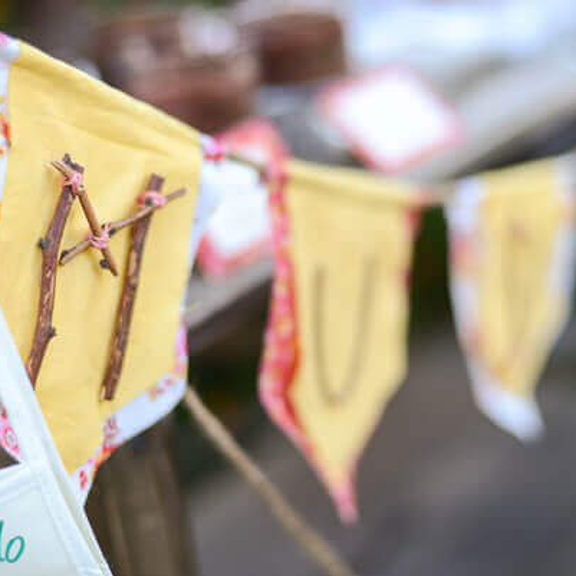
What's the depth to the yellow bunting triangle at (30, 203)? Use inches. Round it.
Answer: Approximately 23 in
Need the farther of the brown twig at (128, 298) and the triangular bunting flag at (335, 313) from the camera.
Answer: The triangular bunting flag
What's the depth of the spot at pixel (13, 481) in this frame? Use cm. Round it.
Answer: Approximately 52 cm
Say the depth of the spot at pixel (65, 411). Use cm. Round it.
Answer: Approximately 60 cm
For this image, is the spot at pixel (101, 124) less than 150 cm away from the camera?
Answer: Yes
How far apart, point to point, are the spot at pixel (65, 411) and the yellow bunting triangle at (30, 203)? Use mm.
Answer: Approximately 98 mm
